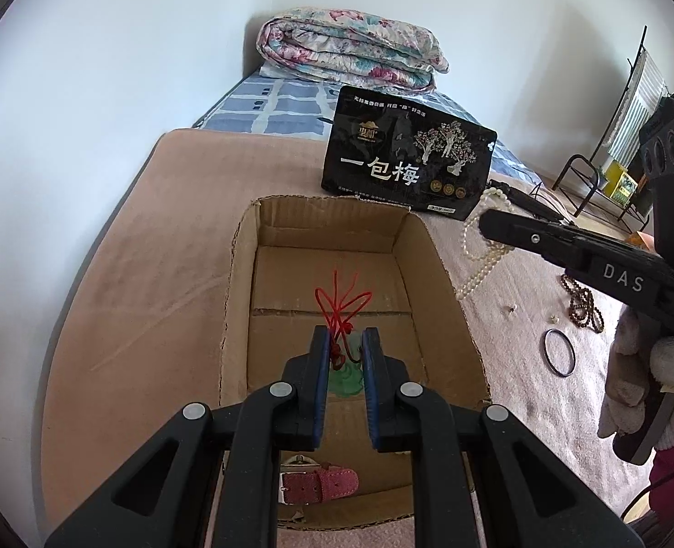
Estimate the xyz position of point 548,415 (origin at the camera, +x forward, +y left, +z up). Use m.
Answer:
(0.218, -0.233, -0.161)

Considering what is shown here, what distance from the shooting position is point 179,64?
35.5 cm

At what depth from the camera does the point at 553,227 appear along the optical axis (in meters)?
0.12

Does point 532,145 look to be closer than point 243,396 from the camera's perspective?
No

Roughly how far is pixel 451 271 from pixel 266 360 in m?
0.24

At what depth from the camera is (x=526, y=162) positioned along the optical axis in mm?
1695

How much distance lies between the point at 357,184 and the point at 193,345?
0.28 m

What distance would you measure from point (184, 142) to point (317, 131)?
277 millimetres

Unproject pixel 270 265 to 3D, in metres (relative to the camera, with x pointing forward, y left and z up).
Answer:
(0.277, 0.067, 0.008)

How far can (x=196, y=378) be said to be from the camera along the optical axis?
196mm

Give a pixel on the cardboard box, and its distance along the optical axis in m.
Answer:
[237, 268], 0.207 m

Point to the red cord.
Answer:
(335, 314)

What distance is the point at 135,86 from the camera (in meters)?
0.26

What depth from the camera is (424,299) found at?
25.8 cm

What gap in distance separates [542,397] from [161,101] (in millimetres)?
699

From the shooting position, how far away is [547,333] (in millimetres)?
290

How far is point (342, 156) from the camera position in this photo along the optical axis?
343 millimetres

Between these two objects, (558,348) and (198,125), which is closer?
(558,348)

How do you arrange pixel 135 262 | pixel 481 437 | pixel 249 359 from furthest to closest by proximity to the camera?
pixel 135 262 > pixel 249 359 > pixel 481 437
